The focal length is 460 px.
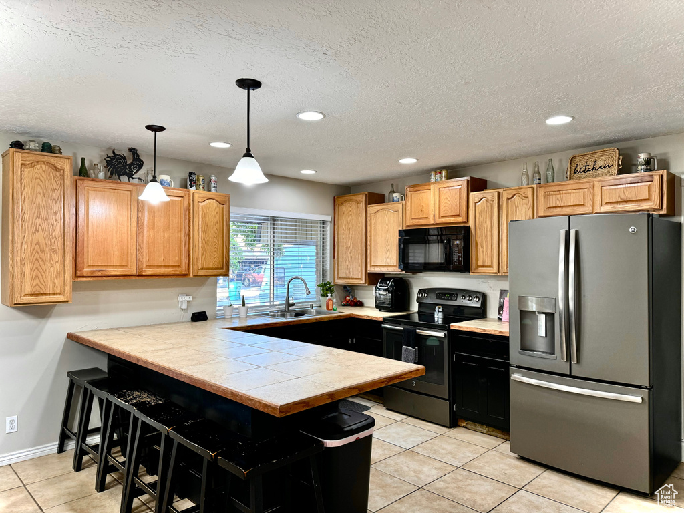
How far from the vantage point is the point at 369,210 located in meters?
5.21

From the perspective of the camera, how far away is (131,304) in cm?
389

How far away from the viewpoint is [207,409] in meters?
2.54

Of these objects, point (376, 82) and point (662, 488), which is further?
point (662, 488)

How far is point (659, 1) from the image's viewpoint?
1611mm

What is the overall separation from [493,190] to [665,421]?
2140 mm

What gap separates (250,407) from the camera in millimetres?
2111

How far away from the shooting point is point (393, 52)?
2.03 meters

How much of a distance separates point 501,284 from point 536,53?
2731 mm

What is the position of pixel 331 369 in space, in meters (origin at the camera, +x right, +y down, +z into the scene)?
(-0.05, 0.57, 2.31)

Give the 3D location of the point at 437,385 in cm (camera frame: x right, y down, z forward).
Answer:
(86, 115, 411)

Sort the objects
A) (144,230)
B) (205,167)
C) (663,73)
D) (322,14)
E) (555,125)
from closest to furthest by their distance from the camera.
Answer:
(322,14) < (663,73) < (555,125) < (144,230) < (205,167)

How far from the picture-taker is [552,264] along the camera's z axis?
315 cm

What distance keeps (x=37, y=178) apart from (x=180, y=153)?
112 centimetres

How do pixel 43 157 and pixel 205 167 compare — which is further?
pixel 205 167

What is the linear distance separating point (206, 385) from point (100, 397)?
1349 mm

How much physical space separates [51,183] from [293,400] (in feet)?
8.30

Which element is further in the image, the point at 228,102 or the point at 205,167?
the point at 205,167

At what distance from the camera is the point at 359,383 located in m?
2.06

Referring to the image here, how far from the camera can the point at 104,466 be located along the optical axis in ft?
9.45

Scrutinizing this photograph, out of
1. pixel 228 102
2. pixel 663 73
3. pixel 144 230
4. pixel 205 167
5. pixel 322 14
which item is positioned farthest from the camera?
pixel 205 167

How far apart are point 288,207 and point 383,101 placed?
2.66m

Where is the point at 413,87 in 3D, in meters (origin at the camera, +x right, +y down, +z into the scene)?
(0.38, -0.89, 2.44)
